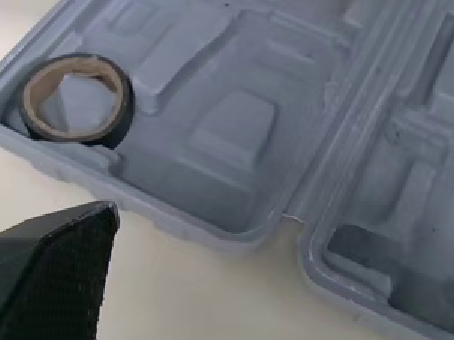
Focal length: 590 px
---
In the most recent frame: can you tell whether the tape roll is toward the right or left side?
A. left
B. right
A.
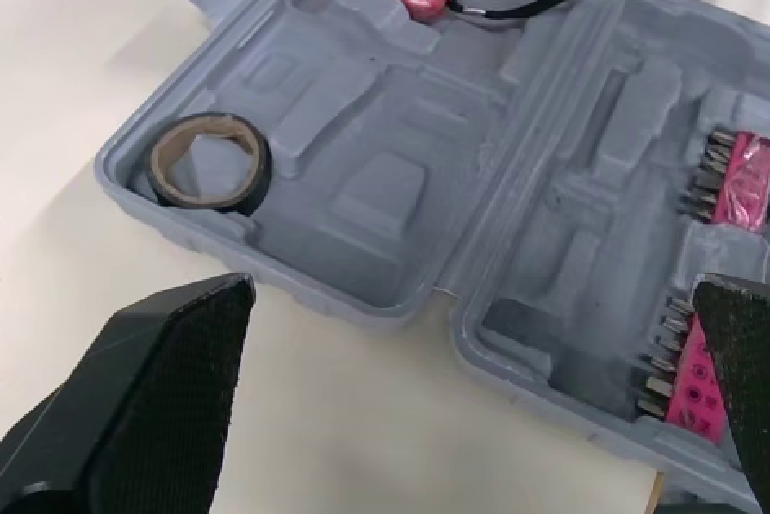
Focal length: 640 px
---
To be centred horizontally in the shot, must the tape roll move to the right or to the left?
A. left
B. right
B.
